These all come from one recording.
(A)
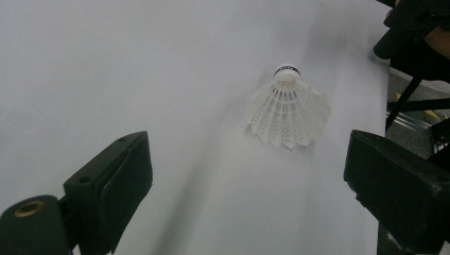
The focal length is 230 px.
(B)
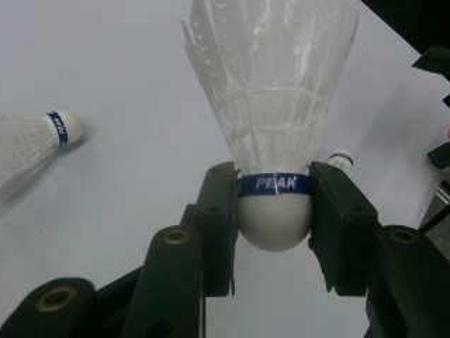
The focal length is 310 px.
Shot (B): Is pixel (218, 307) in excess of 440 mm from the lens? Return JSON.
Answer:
{"result": false}
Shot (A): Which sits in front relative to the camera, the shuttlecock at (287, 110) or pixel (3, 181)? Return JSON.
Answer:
{"result": "pixel (3, 181)"}
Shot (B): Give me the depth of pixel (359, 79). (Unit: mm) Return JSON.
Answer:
{"result_mm": 376}
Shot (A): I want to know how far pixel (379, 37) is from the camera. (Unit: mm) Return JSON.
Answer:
{"result_mm": 316}
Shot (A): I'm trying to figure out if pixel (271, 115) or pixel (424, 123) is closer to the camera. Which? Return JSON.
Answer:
{"result": "pixel (271, 115)"}
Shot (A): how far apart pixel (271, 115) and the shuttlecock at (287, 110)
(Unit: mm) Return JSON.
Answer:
{"result_mm": 19}
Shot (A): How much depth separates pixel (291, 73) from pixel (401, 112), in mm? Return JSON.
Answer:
{"result_mm": 1078}
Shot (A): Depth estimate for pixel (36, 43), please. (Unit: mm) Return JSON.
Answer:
{"result_mm": 197}
